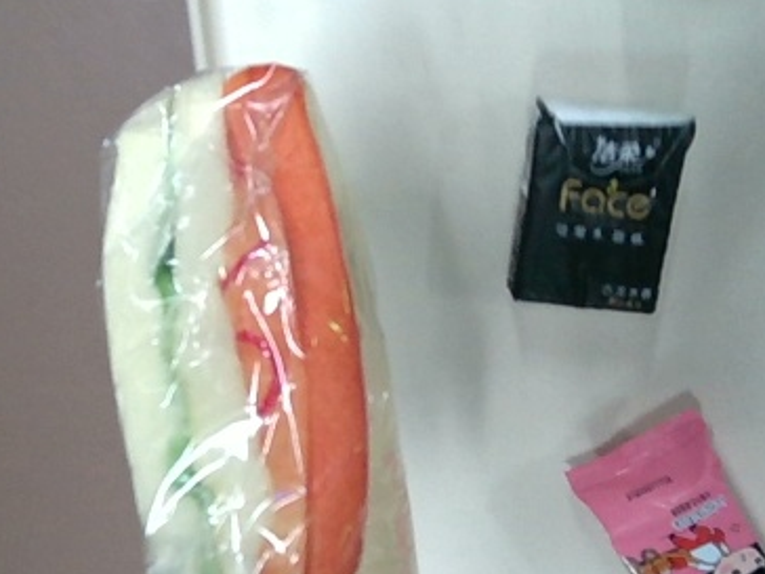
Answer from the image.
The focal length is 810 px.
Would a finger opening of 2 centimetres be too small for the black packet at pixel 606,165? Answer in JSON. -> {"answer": true}
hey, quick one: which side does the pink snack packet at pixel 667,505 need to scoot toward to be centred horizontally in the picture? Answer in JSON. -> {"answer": "left"}
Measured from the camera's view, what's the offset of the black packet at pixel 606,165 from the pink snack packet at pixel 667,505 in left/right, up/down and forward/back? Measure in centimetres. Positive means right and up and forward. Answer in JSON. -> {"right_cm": -3.3, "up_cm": 12.6, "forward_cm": -2.6}
